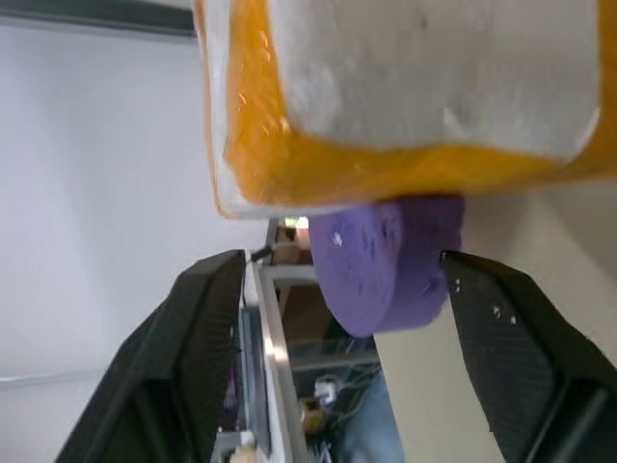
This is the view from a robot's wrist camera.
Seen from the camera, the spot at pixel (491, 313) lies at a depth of 7.7 cm.
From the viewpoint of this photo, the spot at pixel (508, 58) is 6.4 cm away.
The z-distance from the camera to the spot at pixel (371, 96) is 6.3 cm.
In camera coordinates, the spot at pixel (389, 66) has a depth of 6.2 cm.
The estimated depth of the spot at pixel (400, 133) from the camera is 6.6 cm.
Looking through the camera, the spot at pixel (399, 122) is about 6.5 cm away.
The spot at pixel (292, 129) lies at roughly 6.3 cm from the camera.
